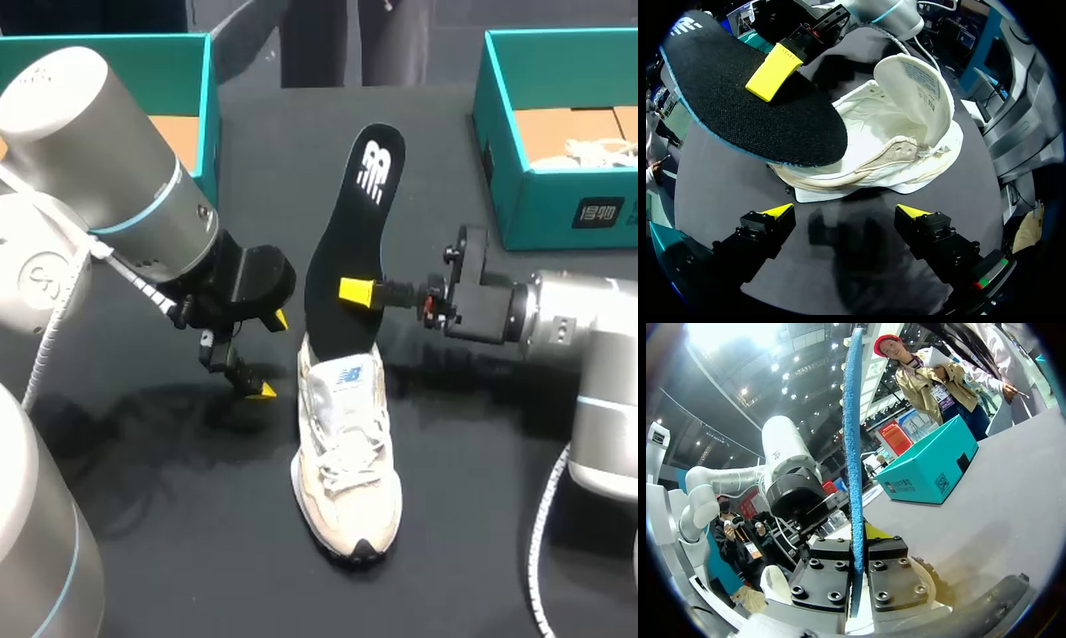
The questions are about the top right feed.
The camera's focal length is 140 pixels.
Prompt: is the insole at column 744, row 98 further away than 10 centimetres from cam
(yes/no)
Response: no

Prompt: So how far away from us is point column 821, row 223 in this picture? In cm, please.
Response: 17.2

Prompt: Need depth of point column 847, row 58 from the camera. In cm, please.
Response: 34.8

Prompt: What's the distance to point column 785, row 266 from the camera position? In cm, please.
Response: 14.0

